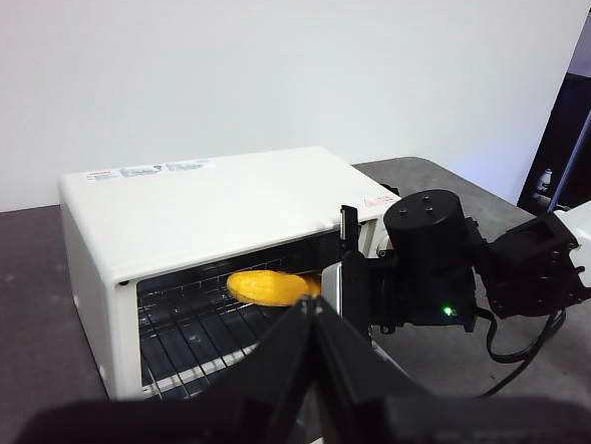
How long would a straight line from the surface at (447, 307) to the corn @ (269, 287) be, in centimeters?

17.4

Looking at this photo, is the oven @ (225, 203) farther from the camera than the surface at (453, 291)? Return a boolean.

true

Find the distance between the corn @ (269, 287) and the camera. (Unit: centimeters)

45.9

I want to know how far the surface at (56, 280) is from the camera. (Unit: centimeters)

65.5

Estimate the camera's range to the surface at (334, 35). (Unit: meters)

0.911

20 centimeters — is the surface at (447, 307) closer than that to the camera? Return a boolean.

false

